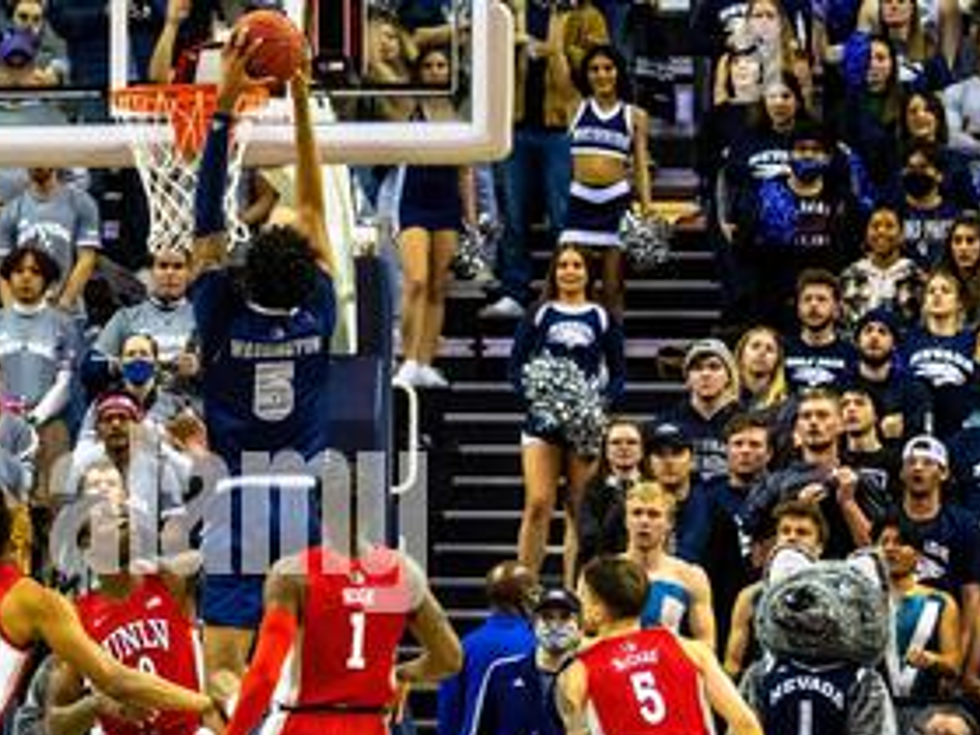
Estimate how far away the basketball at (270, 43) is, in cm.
1715.6
